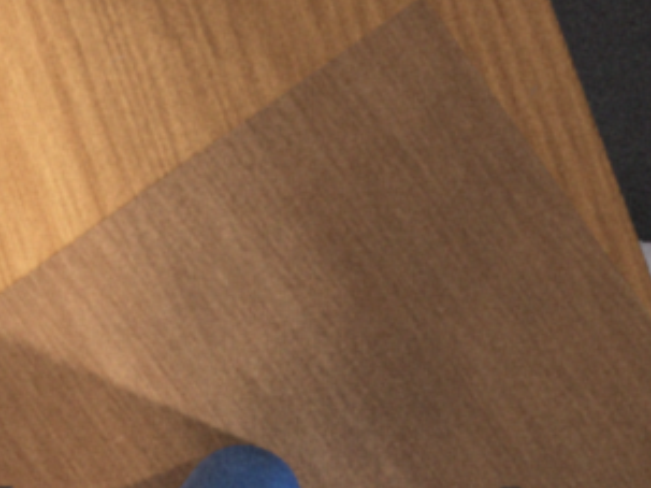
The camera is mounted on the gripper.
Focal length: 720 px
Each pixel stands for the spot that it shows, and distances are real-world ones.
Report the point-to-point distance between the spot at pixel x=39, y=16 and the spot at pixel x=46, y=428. 159 millimetres
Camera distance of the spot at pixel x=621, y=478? 284 millimetres
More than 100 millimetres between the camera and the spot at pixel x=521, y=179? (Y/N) Y
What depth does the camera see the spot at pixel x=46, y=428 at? 279 millimetres
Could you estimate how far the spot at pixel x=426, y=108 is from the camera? 274 millimetres
